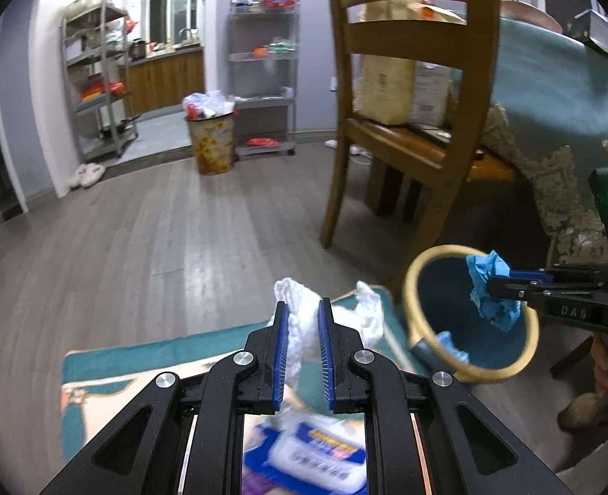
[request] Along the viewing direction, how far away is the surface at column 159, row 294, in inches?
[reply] About 24.6in
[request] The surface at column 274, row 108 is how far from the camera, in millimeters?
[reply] About 1258mm
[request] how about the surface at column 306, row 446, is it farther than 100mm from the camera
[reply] Yes
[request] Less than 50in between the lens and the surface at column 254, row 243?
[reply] Yes
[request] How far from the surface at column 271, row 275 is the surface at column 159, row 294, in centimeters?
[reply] About 32.7cm
